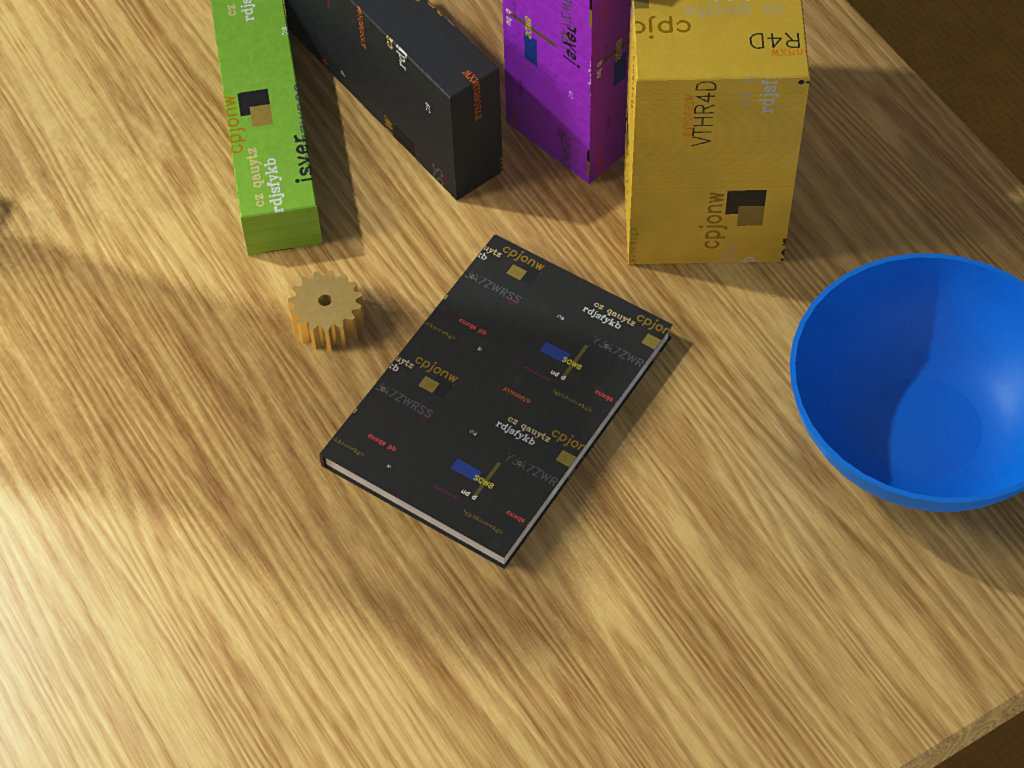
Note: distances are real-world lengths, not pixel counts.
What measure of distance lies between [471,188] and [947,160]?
0.287m

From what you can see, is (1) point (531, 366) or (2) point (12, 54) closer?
(1) point (531, 366)

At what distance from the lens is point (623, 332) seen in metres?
1.234

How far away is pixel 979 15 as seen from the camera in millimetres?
2590

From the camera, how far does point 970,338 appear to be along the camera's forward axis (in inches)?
48.08

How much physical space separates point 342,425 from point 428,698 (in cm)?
16.7

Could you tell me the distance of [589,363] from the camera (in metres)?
1.223

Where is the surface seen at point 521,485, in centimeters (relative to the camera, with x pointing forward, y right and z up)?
(118.1, 0.5, -5.5)

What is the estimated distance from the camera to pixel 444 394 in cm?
121.4

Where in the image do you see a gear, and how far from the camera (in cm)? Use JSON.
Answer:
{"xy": [326, 310], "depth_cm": 123.7}

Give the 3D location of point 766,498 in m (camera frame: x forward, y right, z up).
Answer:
(1.190, 0.139, -0.062)

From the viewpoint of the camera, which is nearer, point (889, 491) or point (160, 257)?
point (889, 491)

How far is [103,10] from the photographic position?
1.391 metres

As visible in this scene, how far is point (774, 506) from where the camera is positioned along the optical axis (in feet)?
3.894

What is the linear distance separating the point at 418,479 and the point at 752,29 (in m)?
0.300

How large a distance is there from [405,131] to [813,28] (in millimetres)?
271

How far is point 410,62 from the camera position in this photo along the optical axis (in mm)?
1241

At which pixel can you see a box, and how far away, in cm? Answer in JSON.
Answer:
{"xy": [265, 126], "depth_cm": 128.8}

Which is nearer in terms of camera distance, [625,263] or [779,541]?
[779,541]
